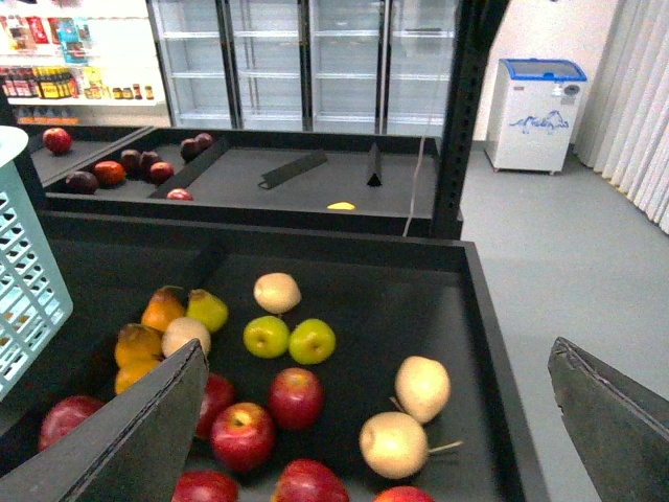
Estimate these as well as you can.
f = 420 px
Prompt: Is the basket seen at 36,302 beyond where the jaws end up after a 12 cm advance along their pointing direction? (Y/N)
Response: Y

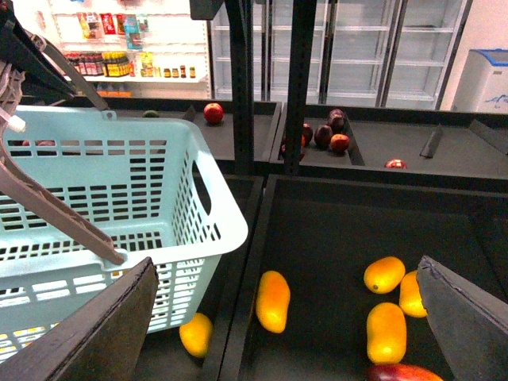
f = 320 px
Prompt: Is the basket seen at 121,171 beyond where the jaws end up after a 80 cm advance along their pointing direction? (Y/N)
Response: N

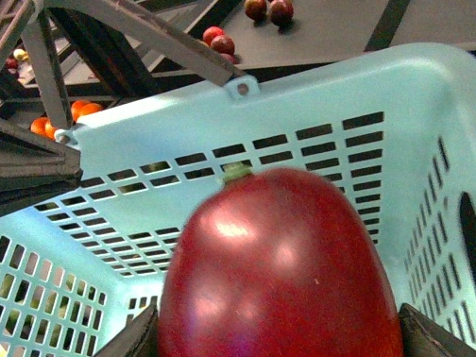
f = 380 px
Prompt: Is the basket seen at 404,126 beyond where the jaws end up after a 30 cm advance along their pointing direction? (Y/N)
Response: N

